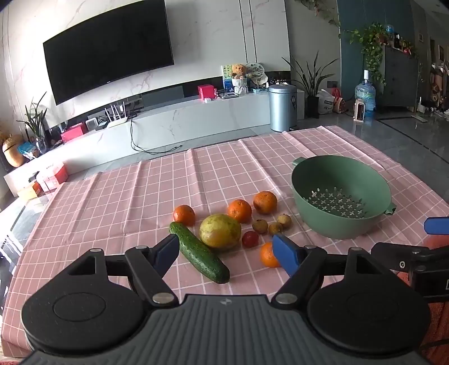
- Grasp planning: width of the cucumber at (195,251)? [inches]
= 1.4
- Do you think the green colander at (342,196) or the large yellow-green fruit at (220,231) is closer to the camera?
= large yellow-green fruit
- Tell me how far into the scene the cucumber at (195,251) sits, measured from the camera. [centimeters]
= 30.7
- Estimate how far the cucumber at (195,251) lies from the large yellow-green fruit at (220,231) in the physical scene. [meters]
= 0.050
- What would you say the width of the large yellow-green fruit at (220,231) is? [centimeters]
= 6.6
